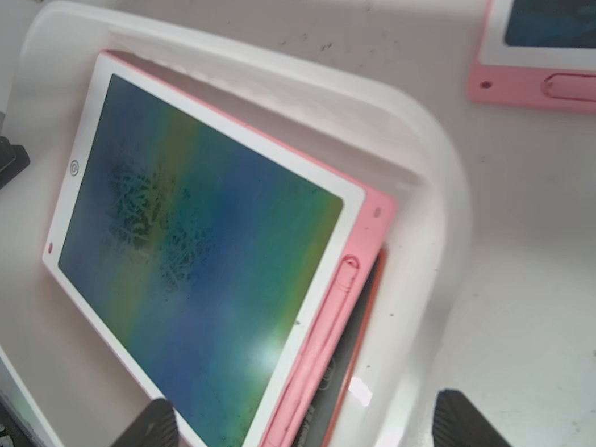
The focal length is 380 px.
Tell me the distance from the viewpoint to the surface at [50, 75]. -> 10.9 in
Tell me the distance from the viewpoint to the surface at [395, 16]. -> 8.2 in
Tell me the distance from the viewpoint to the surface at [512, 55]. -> 7.1 in
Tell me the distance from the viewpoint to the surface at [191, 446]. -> 9.2 in
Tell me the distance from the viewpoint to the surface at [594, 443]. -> 6.8 in
